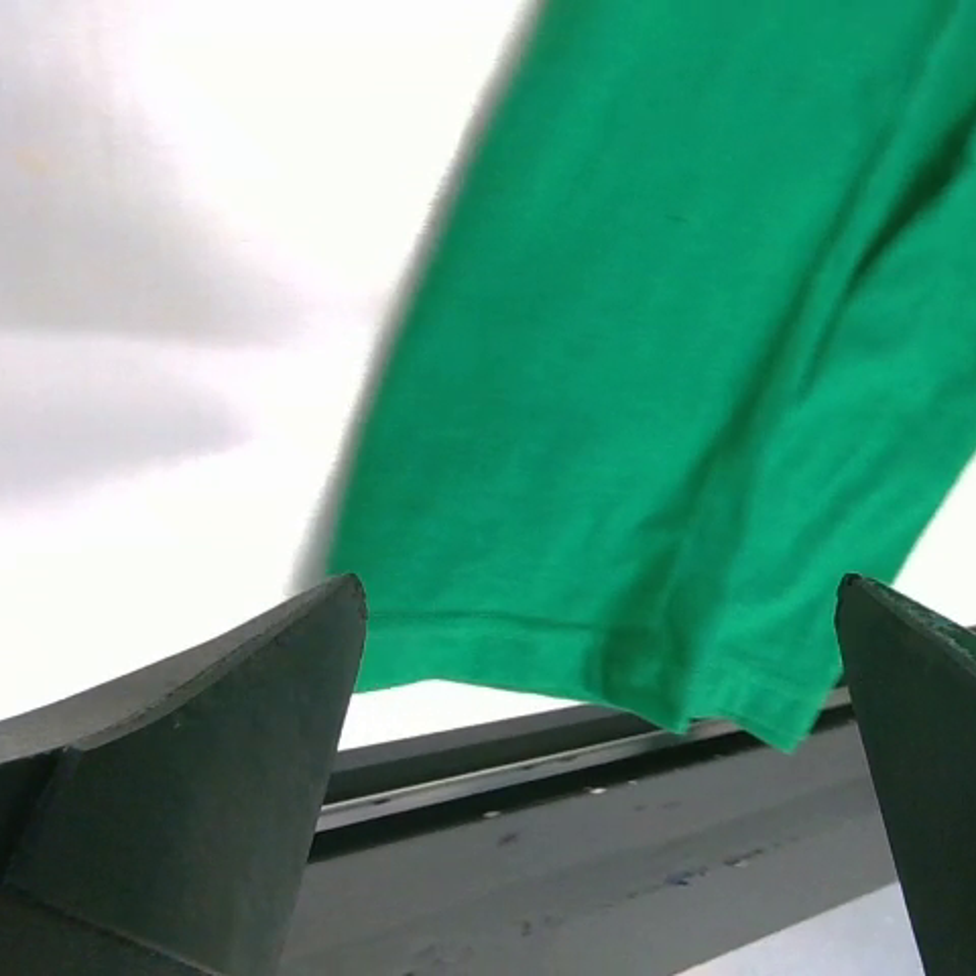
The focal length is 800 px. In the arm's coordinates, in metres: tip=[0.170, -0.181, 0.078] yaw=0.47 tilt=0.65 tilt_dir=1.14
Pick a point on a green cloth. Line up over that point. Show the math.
Green cloth: at (761, 253)
Going straight down, the gripper lands at: (472, 465)
Offset right in the image ≈ 0.085 m
Offset up in the image ≈ 0.042 m
Image right, in the arm's axes = (cos(yaw), sin(yaw)) = (cos(0.47), sin(0.47)) = (0.892, 0.453)
Image up, in the arm's axes = (-sin(yaw), cos(yaw)) = (-0.453, 0.892)
Move = offset right × image right + offset up × image up = 0.085 × (0.892, 0.453) + 0.042 × (-0.453, 0.892) = (0.057, 0.076) m
Target = tip + move = (0.170, -0.181) + (0.057, 0.076) = (0.227, -0.105) m
Length of the move = √(0.057² + 0.076²) = 0.095 m
Already lined up (within 0.02 m)? 0.095 ≥ 0.02, so no
